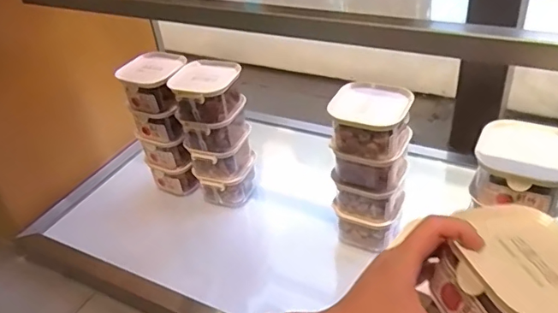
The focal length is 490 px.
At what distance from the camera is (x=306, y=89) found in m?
1.578

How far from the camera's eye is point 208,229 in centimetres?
100.5

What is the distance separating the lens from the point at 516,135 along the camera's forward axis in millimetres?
633

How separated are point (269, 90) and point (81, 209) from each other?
726mm

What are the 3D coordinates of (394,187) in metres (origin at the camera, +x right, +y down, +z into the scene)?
(0.180, 0.049, 0.772)

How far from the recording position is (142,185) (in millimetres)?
1111

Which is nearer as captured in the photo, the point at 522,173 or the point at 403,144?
the point at 522,173

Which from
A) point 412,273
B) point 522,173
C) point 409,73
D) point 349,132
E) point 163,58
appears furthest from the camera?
point 409,73

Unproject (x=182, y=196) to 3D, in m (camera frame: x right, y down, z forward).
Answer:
(-0.204, 0.084, 1.044)

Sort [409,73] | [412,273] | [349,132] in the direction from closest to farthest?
[412,273]
[349,132]
[409,73]

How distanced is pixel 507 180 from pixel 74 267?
2.528 ft

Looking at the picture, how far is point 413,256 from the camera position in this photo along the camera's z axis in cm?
36.5

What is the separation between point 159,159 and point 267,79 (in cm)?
69.0

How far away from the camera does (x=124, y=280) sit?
893 mm

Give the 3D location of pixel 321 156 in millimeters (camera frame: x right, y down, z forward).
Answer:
(98, -1, 1134)

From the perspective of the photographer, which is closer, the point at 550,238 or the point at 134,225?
the point at 550,238

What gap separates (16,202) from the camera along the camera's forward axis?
1787 millimetres

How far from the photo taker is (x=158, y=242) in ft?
3.304

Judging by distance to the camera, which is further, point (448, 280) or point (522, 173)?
point (522, 173)

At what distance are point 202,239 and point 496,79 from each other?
2.363 feet

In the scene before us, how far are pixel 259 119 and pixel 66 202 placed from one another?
46.2cm

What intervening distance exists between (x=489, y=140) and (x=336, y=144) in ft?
0.716

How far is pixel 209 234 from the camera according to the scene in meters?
1.005
